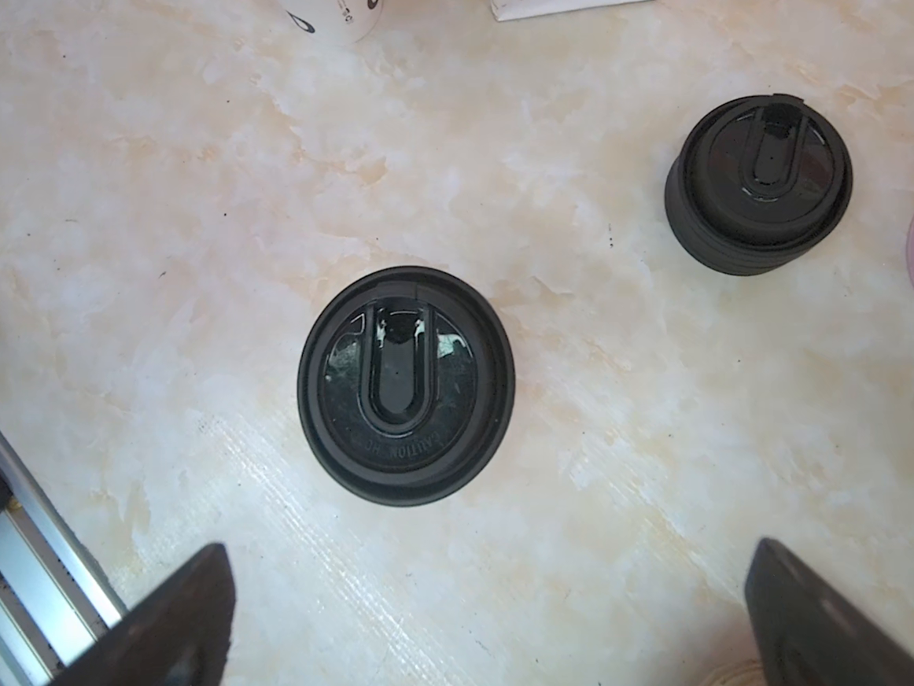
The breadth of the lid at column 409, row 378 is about 0.084 meters.
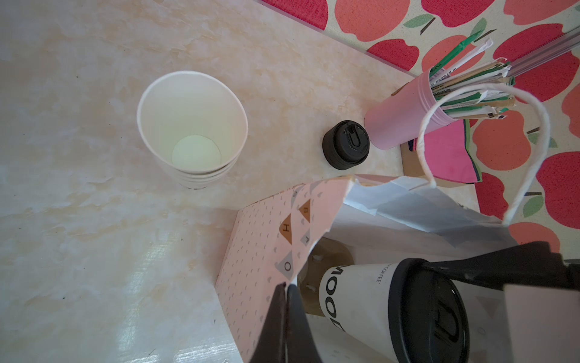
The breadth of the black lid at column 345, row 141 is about 0.092 meters.
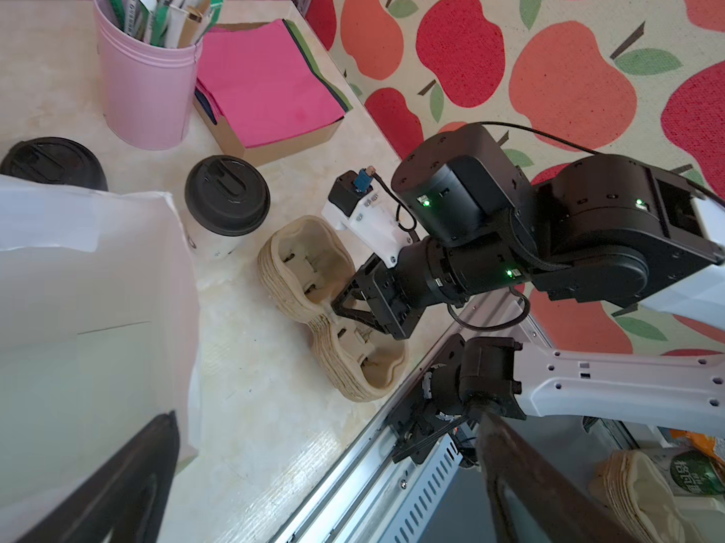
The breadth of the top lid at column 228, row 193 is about 0.083 meters.
